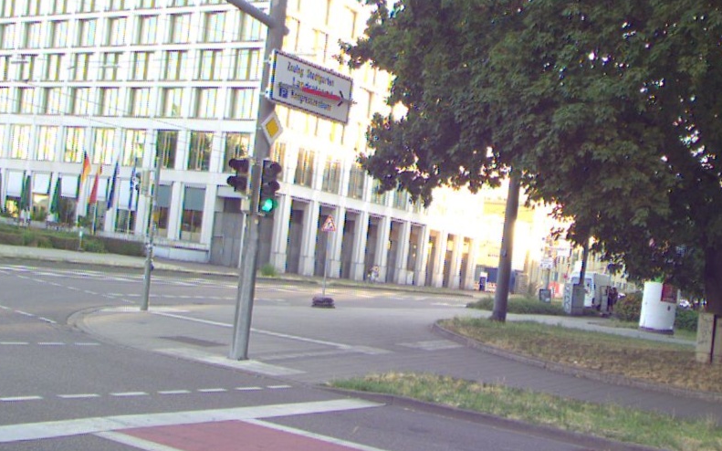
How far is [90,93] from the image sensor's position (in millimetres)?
80635

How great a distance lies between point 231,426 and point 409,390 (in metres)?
4.48

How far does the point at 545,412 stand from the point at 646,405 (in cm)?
303

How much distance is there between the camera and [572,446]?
10225 millimetres

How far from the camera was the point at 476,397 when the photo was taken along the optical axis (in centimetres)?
1279

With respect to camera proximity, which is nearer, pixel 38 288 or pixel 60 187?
pixel 38 288

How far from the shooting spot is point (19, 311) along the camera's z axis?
60.0 ft

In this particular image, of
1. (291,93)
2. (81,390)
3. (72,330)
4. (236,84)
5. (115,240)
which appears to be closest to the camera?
(81,390)

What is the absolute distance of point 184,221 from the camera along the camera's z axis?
7345 centimetres

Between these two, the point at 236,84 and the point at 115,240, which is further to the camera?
the point at 236,84

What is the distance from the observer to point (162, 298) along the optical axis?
2608 centimetres

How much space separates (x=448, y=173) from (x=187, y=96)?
58.4 metres

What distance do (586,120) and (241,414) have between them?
289 inches

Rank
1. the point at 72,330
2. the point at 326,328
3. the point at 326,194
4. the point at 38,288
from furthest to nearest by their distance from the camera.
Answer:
the point at 326,194 → the point at 38,288 → the point at 326,328 → the point at 72,330

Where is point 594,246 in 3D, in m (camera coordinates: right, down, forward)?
(5.02, 0.45, 19.16)

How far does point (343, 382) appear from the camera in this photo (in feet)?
43.0

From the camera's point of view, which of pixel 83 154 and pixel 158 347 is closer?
pixel 158 347

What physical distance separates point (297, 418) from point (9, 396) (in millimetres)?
2928

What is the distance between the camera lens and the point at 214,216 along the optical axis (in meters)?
71.3

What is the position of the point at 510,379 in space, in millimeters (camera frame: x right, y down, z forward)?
(2618, 2595, 15529)

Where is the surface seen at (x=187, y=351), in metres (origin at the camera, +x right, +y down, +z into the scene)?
(-2.95, 2.06, 15.38)

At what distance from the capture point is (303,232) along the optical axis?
75407 mm

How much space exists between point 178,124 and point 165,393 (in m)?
65.7
